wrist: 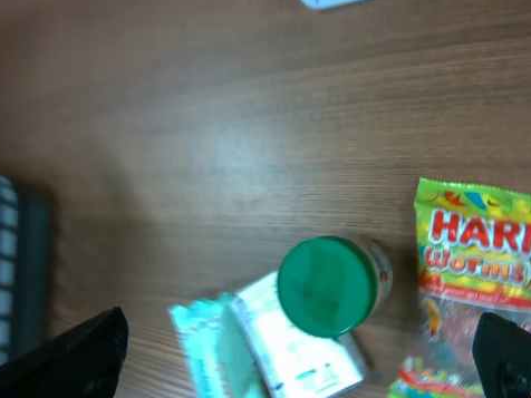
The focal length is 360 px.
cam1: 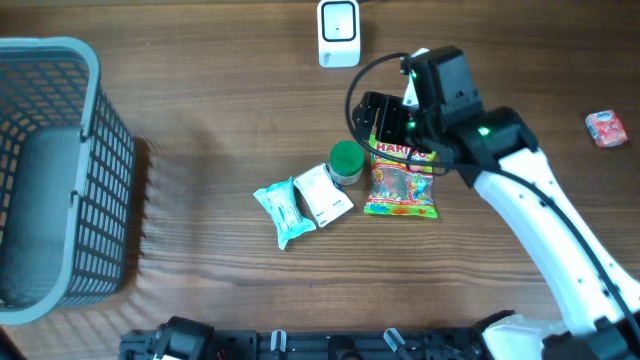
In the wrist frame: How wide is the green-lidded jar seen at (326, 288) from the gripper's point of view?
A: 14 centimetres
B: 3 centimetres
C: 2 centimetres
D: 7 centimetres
D: 7 centimetres
